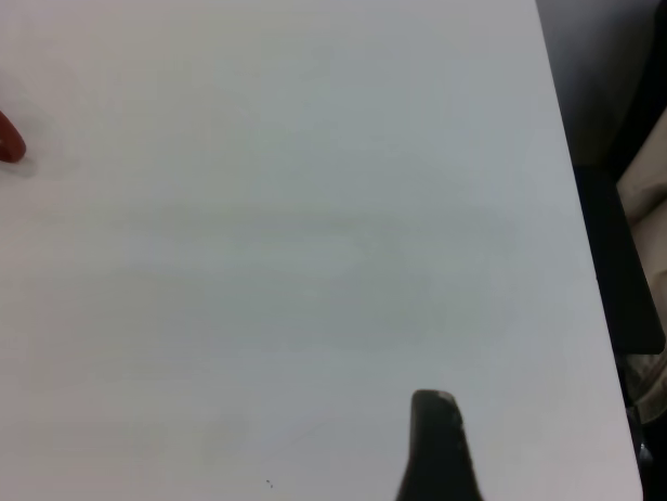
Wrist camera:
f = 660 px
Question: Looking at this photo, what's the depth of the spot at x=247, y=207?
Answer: It's about 55.1 cm away.

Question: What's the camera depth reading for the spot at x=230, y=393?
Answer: 47.3 cm, roughly.

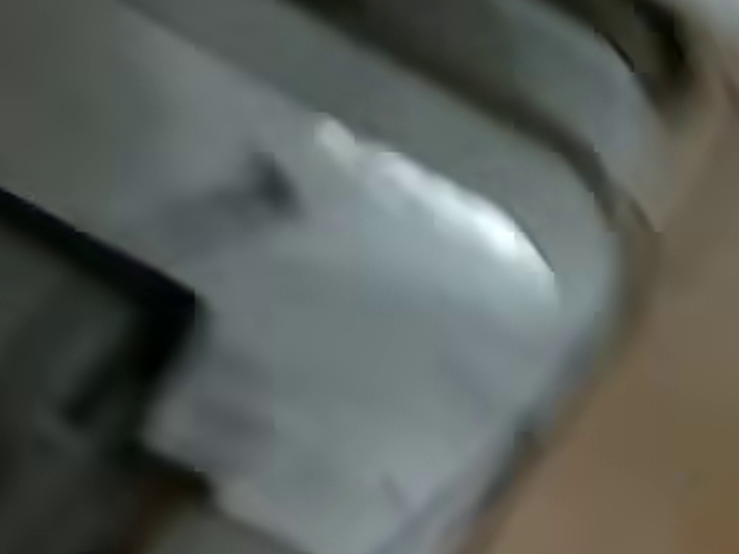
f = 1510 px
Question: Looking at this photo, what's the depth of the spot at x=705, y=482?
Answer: It's about 39.7 cm away.

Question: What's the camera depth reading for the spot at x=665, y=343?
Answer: 38.1 cm, roughly.

